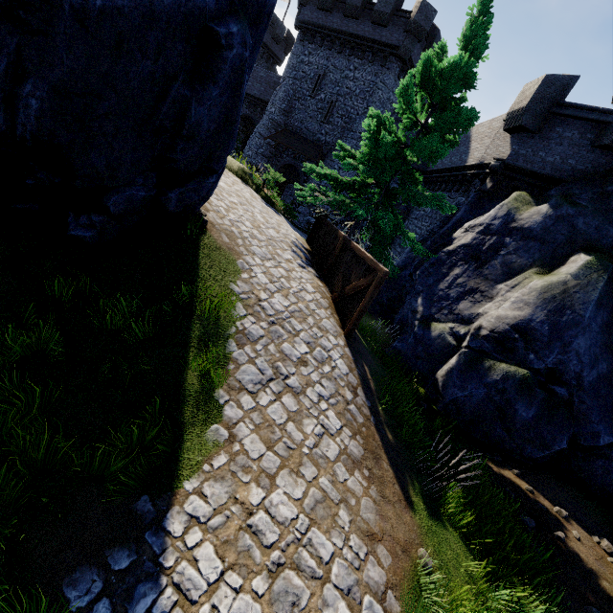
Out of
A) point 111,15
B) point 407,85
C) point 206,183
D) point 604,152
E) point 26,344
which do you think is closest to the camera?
point 111,15

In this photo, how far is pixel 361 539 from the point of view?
404 centimetres

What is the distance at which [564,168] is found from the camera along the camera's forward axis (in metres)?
12.0

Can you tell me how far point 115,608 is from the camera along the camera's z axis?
276 centimetres

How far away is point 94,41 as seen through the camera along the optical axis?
9.82 ft

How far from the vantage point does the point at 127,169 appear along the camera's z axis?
450 centimetres

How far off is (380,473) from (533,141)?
14633 millimetres

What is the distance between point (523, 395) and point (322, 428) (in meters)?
6.60

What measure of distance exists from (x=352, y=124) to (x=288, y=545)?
2743cm

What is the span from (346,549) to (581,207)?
1288cm

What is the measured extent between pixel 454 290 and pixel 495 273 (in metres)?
1.42

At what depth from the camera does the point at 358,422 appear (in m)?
5.85

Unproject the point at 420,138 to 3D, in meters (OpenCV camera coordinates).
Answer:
(3.88, -5.75, 10.48)

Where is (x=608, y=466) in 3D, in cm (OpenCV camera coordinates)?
(865, 459, 877)

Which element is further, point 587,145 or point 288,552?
point 587,145

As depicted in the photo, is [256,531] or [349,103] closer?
[256,531]

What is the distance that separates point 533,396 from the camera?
8453 millimetres

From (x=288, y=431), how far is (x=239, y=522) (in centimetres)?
145

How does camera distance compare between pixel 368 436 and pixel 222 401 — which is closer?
pixel 222 401

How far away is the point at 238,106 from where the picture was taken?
4.73 m

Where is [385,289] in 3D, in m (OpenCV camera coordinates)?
(3.83, -0.81, 14.85)

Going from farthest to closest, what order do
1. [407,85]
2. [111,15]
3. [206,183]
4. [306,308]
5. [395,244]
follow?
[395,244] > [407,85] > [306,308] > [206,183] > [111,15]

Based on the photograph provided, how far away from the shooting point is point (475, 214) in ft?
45.7
